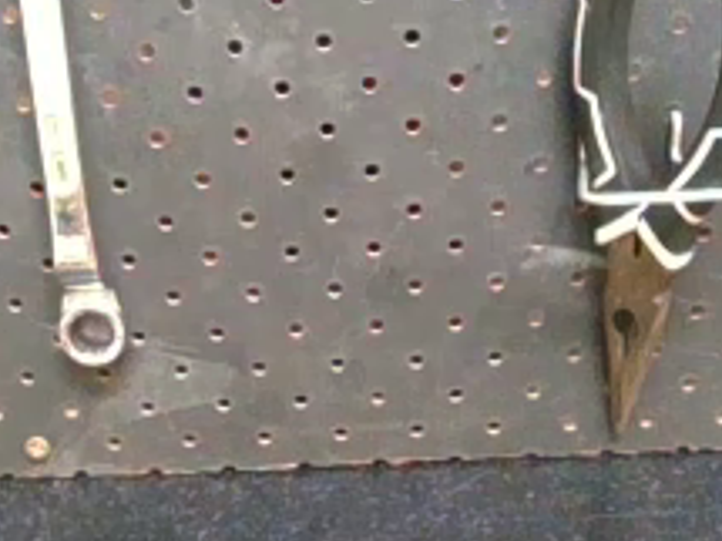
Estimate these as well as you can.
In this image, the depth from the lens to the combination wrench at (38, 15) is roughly 30.4 centimetres.
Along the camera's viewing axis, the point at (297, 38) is 32.1 centimetres out.
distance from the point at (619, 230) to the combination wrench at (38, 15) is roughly 17.7 centimetres
